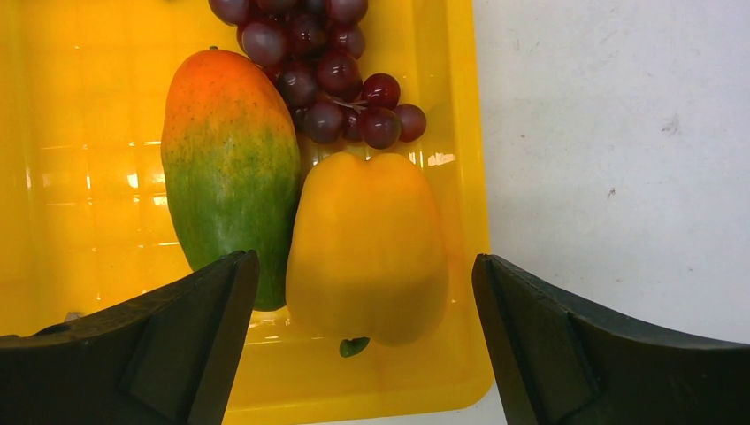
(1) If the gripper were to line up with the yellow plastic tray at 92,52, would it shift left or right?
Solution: Left.
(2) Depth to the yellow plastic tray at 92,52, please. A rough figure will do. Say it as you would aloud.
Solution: Twenty-one centimetres.
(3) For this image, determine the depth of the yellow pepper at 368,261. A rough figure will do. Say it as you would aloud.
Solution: Fifteen centimetres.
